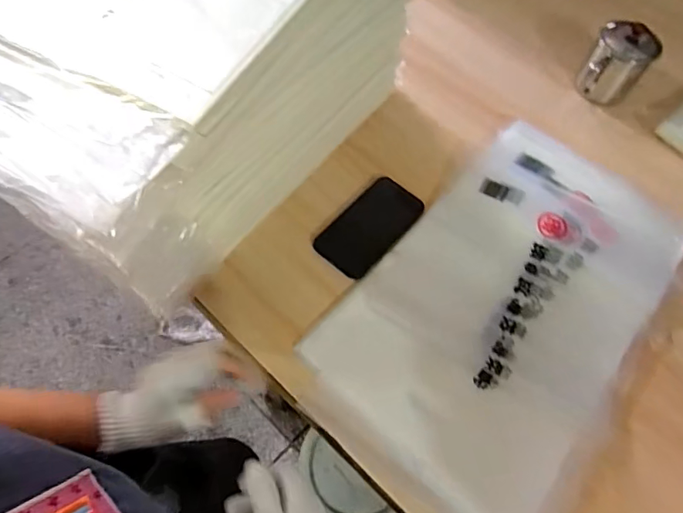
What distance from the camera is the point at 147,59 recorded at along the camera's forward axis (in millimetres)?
378

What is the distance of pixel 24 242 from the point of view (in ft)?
5.106

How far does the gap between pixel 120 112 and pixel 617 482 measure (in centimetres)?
57.6

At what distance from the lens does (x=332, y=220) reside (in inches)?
25.64

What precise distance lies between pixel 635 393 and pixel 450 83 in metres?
0.500

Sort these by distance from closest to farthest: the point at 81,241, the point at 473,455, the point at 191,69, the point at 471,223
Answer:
the point at 191,69 → the point at 81,241 → the point at 473,455 → the point at 471,223

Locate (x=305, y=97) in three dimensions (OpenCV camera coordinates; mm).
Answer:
(-38, -171, 537)

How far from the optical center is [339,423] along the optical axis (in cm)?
53.4

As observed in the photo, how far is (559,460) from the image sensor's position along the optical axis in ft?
1.703

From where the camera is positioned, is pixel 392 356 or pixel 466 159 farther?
pixel 466 159

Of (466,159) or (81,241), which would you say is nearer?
(81,241)

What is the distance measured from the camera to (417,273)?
61.4 centimetres

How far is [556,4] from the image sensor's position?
33.52 inches

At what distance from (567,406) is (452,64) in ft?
1.751

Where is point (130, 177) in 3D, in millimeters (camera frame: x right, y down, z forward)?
(-141, -53, 332)

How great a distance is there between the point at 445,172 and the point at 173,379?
0.445m

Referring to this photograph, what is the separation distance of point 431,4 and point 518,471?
70.8cm

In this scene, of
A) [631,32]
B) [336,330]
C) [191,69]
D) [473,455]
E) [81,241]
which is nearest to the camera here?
[191,69]

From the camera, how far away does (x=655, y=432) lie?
54.4 cm

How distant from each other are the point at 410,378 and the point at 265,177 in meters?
0.277

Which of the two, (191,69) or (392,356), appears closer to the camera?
(191,69)

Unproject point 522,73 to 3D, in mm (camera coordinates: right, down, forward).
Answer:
(295, -298, 810)

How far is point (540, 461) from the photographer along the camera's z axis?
518 millimetres
